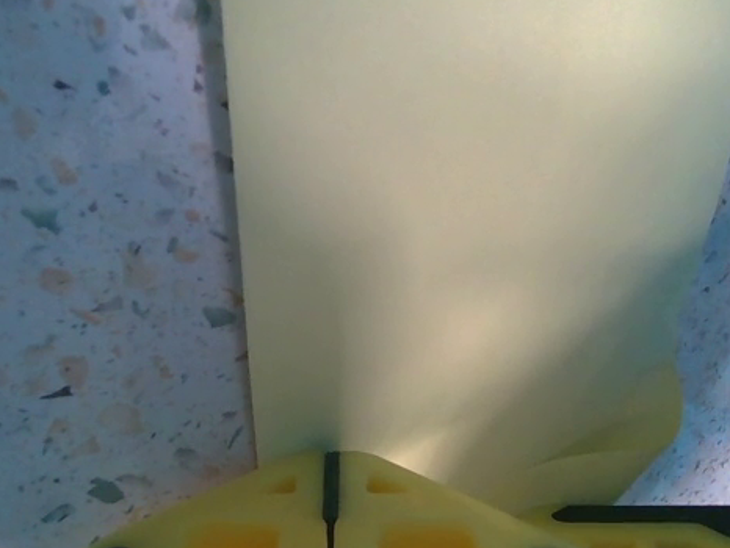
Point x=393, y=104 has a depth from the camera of 75 millimeters.
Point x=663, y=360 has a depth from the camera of 137 millimeters.
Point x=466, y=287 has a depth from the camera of 94 millimeters.
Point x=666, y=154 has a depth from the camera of 108 millimeters.
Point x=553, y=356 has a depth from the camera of 114 millimeters.
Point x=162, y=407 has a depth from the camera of 75 millimeters.
